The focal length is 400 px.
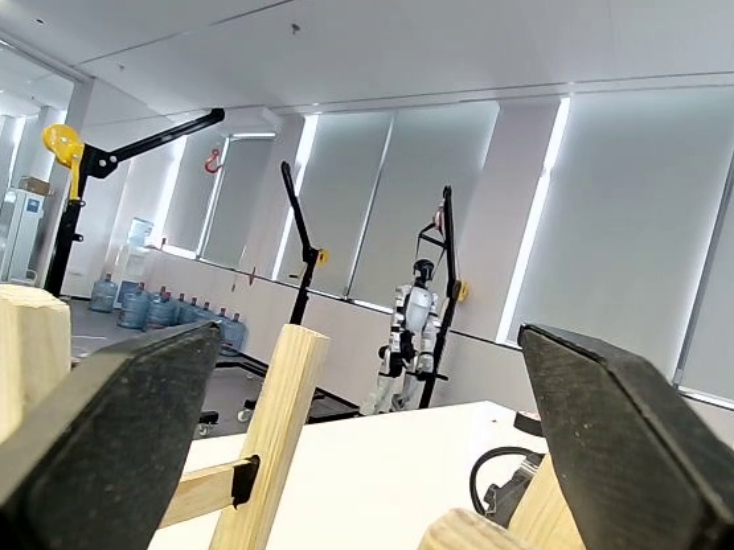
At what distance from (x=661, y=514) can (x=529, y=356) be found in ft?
0.142

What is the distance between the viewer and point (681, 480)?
62 millimetres

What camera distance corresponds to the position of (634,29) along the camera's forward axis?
83.37 inches

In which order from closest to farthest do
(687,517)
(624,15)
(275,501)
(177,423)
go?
(687,517)
(177,423)
(275,501)
(624,15)

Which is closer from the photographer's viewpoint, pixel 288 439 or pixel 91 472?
pixel 91 472

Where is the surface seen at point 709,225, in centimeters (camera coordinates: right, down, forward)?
(189.7, -27.3, 219.2)

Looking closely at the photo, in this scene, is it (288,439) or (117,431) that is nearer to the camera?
(117,431)

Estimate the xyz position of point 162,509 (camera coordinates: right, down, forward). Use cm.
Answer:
(-4.4, 5.0, 8.4)

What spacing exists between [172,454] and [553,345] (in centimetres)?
8.7

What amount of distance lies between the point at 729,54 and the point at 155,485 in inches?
117.24

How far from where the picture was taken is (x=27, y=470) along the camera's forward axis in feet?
0.206

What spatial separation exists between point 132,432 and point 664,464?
0.305 feet

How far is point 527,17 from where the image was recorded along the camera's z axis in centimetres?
229.4

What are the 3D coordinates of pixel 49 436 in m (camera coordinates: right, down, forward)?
(-0.052, 0.027, 0.066)

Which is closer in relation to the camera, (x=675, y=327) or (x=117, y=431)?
(x=117, y=431)

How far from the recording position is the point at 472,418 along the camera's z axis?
97.9 centimetres

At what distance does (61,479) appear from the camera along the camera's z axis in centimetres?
6.6

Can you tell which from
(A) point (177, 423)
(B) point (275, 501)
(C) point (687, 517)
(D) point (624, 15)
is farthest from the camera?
(D) point (624, 15)

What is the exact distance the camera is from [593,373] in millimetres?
75

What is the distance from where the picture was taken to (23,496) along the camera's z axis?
6.1cm

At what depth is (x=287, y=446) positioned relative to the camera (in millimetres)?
218

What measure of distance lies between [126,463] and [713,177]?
2993mm
